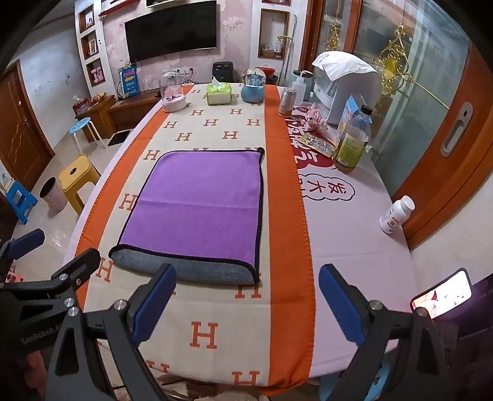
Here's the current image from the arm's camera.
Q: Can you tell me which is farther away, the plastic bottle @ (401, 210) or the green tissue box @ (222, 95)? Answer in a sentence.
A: I think the green tissue box.
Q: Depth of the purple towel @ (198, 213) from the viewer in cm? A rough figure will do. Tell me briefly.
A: 38cm from the camera.
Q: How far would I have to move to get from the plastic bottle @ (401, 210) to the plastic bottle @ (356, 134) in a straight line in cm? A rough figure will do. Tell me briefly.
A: Close to 21cm.
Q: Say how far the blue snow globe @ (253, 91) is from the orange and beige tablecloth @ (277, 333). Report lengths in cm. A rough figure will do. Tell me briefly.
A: Straight line: 79cm.
